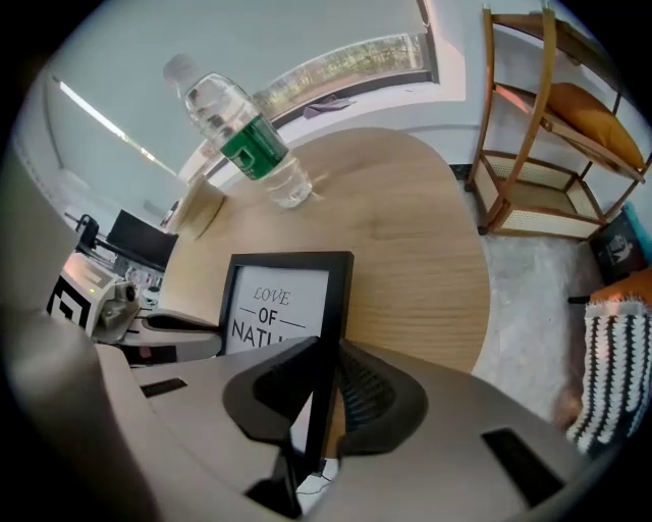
the spot at column 368, row 288 camera range:
14 centimeters
the spot at column 201, row 286 range from camera:
28 centimeters
measured depth of the spot at column 361, row 177:
19 centimeters
Distance (the spot at column 201, row 286, the spot at column 331, row 267):
32 centimeters
